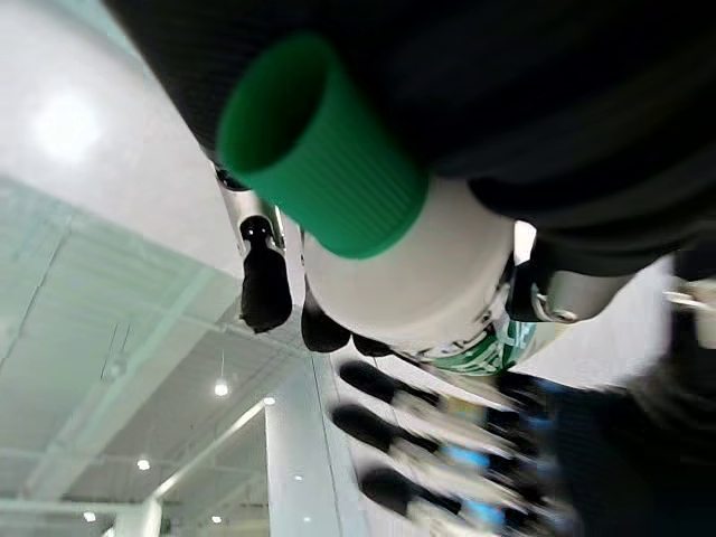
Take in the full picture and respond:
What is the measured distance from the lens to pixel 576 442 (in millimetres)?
149

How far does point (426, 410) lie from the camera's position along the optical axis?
17.5 cm

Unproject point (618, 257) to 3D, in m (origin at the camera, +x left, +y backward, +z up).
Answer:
(-0.053, -0.074, 0.007)

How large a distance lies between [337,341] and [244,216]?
0.211 ft

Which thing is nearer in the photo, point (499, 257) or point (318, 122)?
point (318, 122)

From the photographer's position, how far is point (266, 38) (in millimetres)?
46

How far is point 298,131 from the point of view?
5.5cm

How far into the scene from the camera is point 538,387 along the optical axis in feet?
0.543

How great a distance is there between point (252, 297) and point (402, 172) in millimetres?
93

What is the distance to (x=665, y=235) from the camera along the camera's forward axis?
0.062 meters

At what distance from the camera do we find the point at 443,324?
8.6cm

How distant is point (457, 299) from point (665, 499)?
0.476ft

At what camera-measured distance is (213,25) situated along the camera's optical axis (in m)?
0.045

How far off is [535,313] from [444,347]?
0.035 m

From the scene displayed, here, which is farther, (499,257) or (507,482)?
(507,482)

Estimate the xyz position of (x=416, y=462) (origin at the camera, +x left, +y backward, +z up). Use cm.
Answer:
(-2.5, -17.3, -8.5)

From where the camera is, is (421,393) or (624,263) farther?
(421,393)

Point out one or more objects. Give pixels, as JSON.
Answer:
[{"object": "green cap", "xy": [326, 144]}]
